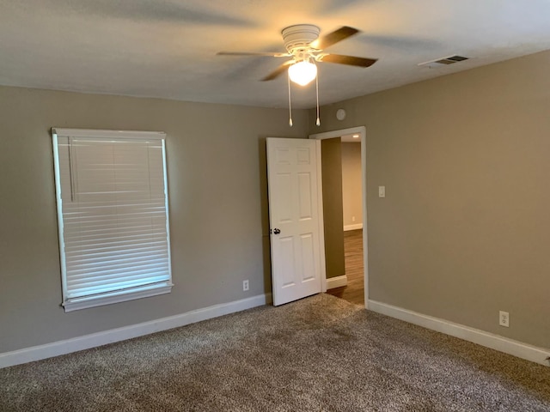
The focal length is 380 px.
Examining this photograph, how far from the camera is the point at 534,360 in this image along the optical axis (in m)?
2.98

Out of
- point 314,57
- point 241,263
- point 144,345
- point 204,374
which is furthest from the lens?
point 241,263

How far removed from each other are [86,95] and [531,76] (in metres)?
3.71

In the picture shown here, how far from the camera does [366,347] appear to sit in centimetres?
337

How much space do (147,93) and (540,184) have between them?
11.2ft

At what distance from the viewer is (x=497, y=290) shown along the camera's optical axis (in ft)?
10.5

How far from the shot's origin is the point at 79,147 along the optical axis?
11.4 feet

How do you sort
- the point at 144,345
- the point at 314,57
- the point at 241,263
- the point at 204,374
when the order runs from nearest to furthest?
the point at 314,57 < the point at 204,374 < the point at 144,345 < the point at 241,263

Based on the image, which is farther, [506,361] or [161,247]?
[161,247]

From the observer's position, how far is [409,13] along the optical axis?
2039 mm

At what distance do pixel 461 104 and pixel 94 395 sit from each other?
3.72m

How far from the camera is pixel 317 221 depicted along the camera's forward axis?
192 inches

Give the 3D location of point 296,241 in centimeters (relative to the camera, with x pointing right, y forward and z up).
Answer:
(26, 468, -43)

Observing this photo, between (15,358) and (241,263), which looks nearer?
(15,358)

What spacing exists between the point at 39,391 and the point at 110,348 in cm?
75

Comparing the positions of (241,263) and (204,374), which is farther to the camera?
(241,263)

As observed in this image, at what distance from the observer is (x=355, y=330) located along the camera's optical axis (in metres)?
3.76

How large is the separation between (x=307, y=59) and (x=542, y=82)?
1.88m

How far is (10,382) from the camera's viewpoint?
2.98 metres

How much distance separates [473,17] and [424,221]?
2.01 m

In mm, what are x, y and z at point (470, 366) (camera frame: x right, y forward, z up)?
(1510, 2965, -1238)

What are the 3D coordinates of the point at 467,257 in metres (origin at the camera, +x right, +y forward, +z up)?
(1.70, 3.38, -0.46)

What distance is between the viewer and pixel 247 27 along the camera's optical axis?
7.00ft
